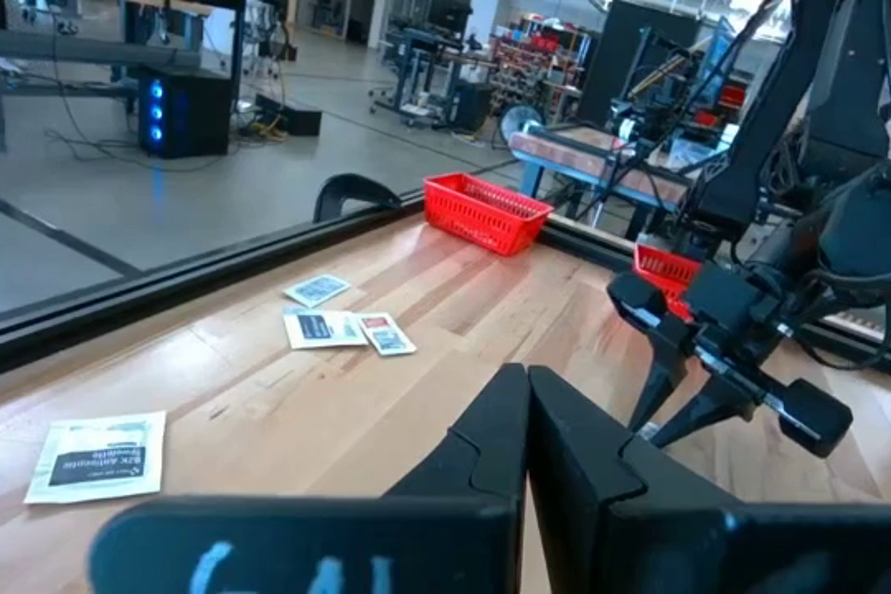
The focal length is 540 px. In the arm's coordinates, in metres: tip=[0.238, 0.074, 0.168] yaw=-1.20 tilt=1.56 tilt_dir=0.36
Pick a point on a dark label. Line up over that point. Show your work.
Dark label: at (101, 464)
Spot straight below the gripper: below the picture
Offset right in the picture ≈ -0.162 m
Offset up in the picture ≈ 0.116 m
Picture right, in the arm's axes = (cos(yaw), sin(yaw)) = (cos(-1.20), sin(-1.20)) = (0.362, -0.932)
Picture up, in the arm's axes = (-sin(yaw), cos(yaw)) = (0.932, 0.362)
Move = offset right × picture right + offset up × picture up = -0.162 × (0.362, -0.932) + 0.116 × (0.932, 0.362) = (0.049, 0.193) m
Goal = tip + move = (0.238, 0.074) + (0.049, 0.193) = (0.287, 0.267) m
Length of the move = √(0.049² + 0.193²) = 0.199 m
Already lined up (within 0.02 m)? 0.199 ≥ 0.02, so no
